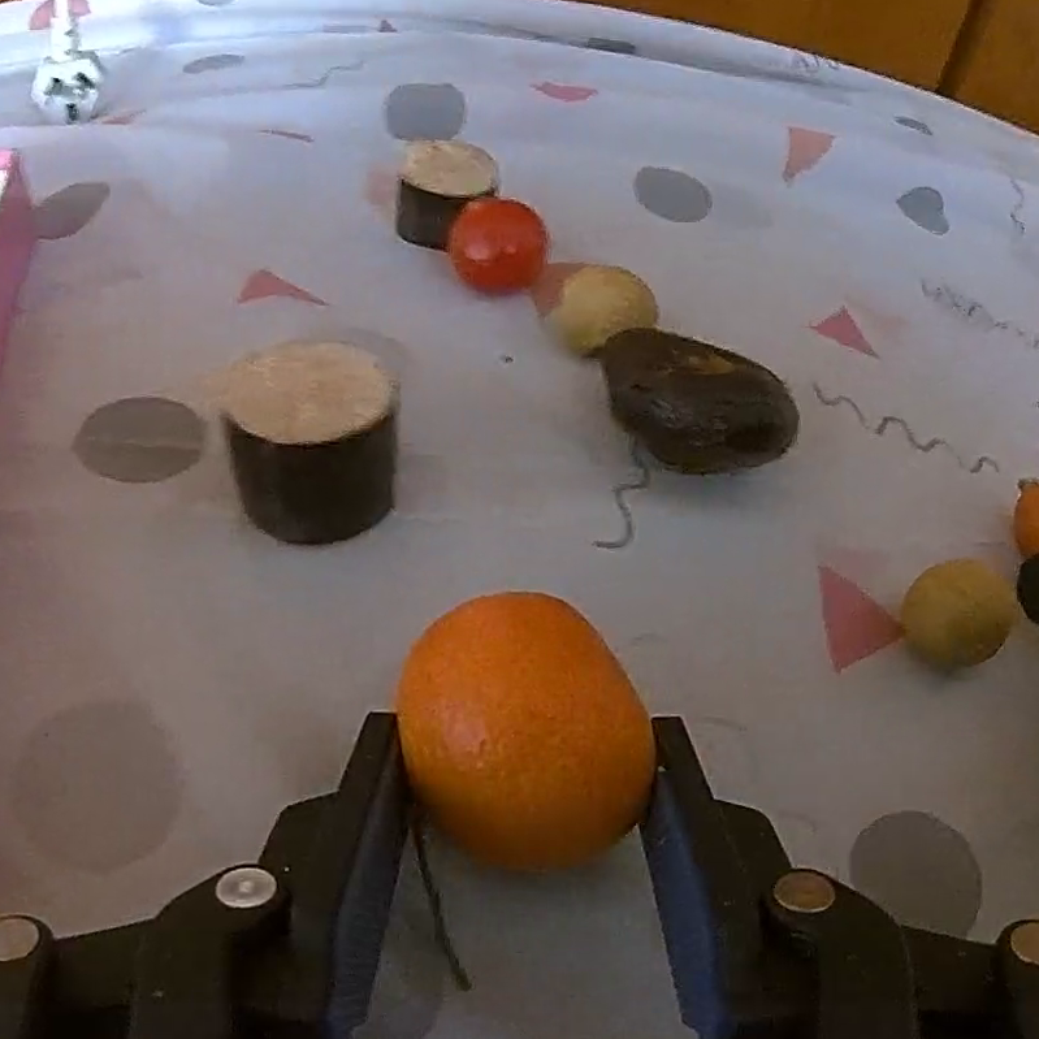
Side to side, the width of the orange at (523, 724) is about 3.4 centimeters.
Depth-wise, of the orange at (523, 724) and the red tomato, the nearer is the orange.
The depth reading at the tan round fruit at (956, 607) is 15.3 centimeters.
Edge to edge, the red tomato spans 2.8 centimeters.
